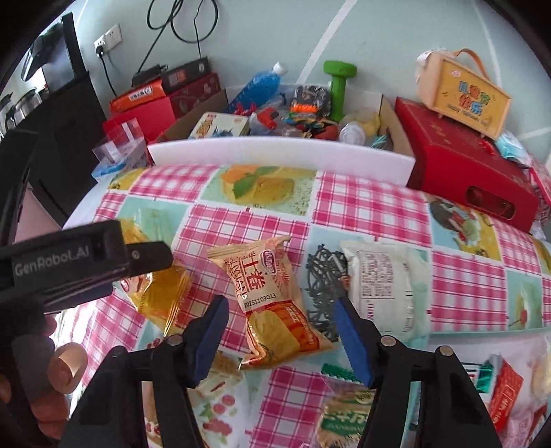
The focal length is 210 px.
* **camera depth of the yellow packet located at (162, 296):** 0.133m
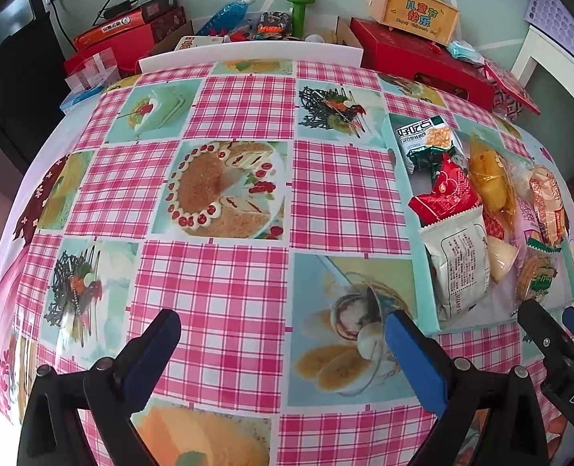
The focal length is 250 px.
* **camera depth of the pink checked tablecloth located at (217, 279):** 0.176m
